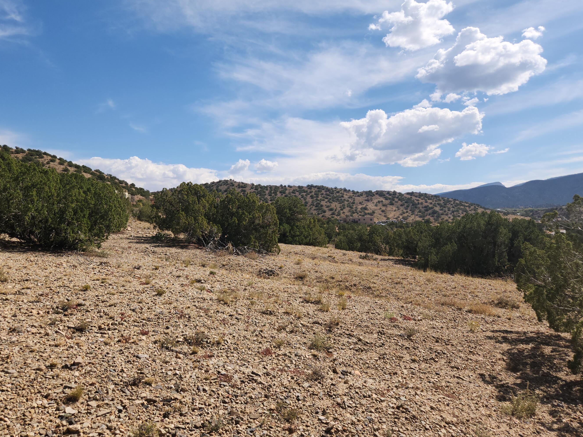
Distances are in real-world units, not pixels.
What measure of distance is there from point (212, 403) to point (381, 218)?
250 feet

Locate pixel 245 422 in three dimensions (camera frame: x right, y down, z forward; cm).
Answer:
(-71, 316, 466)

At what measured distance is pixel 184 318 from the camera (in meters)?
7.95

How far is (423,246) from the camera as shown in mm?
26989

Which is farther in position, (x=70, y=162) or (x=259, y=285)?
(x=70, y=162)

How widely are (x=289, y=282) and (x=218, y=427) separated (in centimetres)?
998

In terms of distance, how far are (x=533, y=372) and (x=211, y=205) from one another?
68.6ft

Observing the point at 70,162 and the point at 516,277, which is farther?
the point at 70,162

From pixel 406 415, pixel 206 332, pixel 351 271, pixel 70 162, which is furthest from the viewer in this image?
pixel 70 162

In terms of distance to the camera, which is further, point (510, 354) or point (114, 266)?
point (114, 266)

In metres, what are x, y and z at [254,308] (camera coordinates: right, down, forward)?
(-1.20, 2.89, 9.67)

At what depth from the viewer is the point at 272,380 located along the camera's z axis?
5889 millimetres

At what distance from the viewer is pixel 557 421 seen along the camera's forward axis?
18.4ft

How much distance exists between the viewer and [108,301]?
7981mm

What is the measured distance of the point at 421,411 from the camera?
5508mm

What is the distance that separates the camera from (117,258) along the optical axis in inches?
527

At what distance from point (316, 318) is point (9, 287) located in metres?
8.41

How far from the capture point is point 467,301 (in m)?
12.7

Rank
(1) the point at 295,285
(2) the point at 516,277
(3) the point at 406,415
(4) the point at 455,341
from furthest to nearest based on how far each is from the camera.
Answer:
(1) the point at 295,285, (2) the point at 516,277, (4) the point at 455,341, (3) the point at 406,415

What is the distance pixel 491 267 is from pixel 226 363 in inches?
894

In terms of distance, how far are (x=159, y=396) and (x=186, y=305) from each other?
4139 millimetres

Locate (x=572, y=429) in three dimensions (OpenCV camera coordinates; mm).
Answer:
(4787, 3627, 5382)

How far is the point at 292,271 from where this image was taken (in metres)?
16.8
